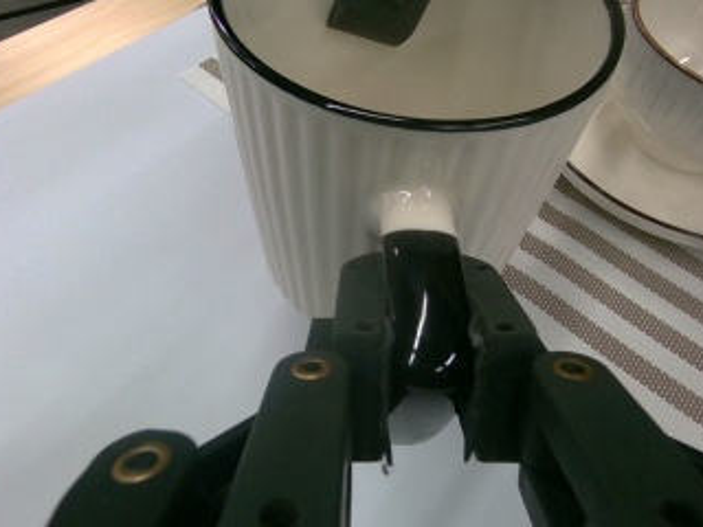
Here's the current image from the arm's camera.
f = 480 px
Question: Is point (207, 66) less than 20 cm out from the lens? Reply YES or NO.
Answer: NO.

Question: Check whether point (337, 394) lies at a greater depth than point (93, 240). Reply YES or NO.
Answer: NO.

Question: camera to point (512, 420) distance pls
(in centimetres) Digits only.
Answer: 7.5

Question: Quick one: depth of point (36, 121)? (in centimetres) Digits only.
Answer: 27.6

